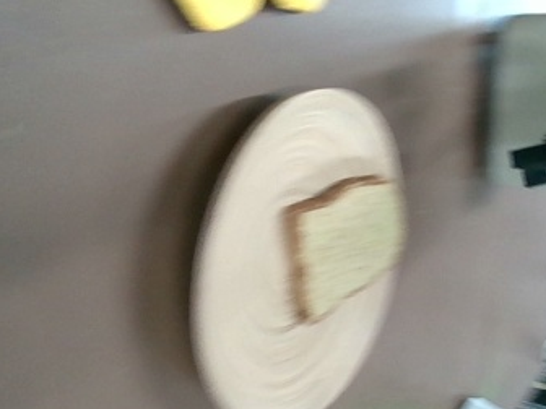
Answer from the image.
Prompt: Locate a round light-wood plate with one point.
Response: (265, 320)

